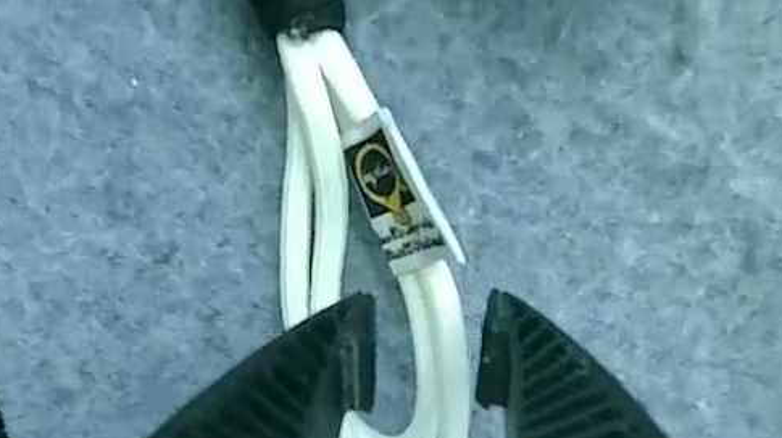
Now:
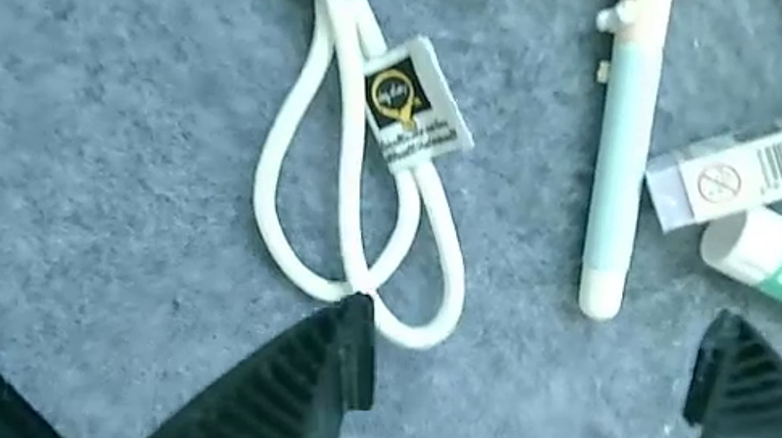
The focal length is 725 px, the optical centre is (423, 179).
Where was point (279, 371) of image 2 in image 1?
on the gripper
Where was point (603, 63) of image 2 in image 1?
out of view
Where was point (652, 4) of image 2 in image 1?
out of view
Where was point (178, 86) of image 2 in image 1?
hidden
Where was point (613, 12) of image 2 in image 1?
out of view
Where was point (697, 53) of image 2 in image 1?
out of view
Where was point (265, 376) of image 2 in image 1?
on the gripper
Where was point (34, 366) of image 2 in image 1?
out of view
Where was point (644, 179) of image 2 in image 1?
out of view
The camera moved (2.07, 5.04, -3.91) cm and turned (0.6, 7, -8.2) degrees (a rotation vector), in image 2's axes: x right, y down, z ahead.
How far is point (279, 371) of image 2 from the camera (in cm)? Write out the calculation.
Match in image 1: it moves with the camera, so can't triangulate
Depth by eye ≈ 10.4 cm
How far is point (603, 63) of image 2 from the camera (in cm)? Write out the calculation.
Match in image 1: out of view, so can't triangulate
Depth by eye ≈ 18.3 cm
